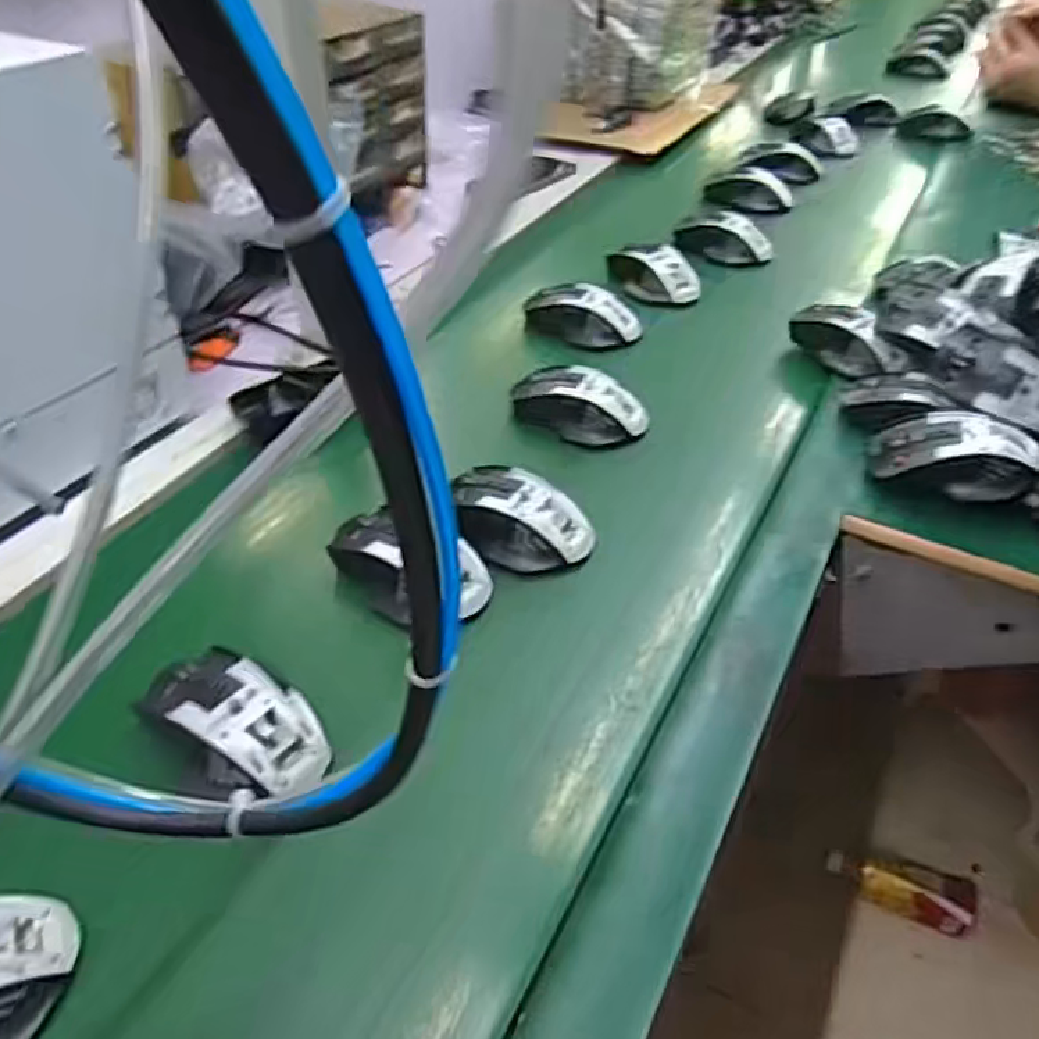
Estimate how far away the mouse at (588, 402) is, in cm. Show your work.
Edge pixels: (519, 381), (645, 434)
Real span ~ 11.5 cm
Span in the image = sqrt((645 - 519)**2 + (434 - 381)**2) = 137 px
Focal length ~ 870 px
Distance from the camera = focal length * real span / span in the image = 870 * 11.5 / 137 = 73.0 cm
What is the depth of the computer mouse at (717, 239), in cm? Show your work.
Edge pixels: (673, 230), (773, 248)
Real span ~ 11.6 cm
Span in the image = sqrt((773 - 673)**2 + (248 - 230)**2) = 102 px
Distance from the camera = focal length * real span / span in the image = 870 * 11.6 / 102 = 98.9 cm
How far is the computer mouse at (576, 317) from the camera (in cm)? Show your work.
Edge pixels: (526, 299), (643, 333)
Real span ~ 11.9 cm
Span in the image = sqrt((643 - 526)**2 + (333 - 299)**2) = 122 px
Distance from the camera = focal length * real span / span in the image = 870 * 11.9 / 122 = 84.9 cm
